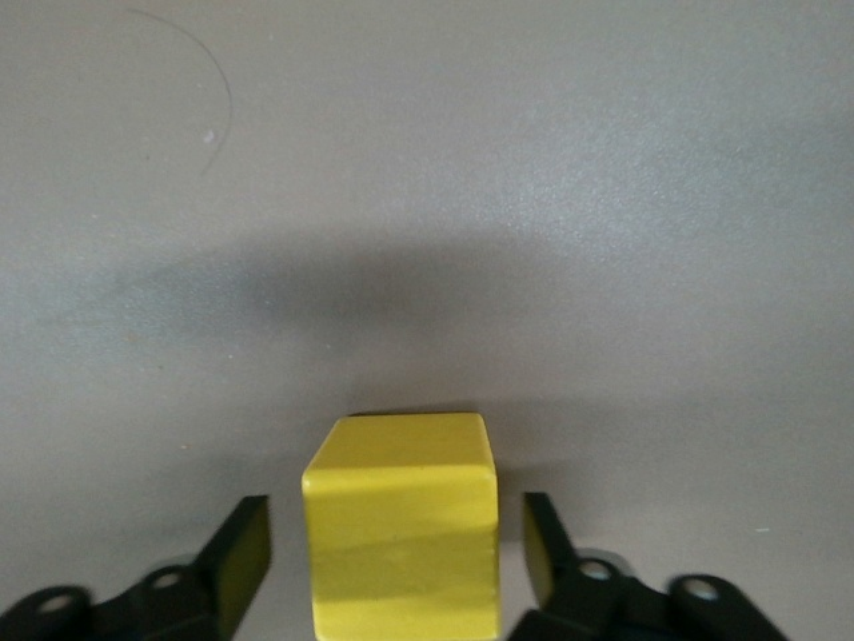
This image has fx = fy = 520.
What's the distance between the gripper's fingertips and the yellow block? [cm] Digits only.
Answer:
4.2
